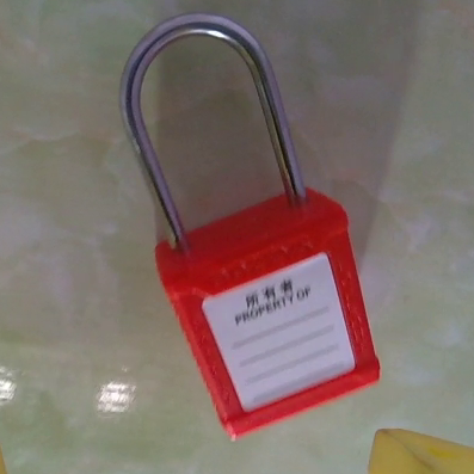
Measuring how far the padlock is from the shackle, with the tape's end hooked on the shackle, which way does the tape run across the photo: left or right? right
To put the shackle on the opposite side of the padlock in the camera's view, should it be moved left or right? right
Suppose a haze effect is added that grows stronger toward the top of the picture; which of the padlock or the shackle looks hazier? the shackle
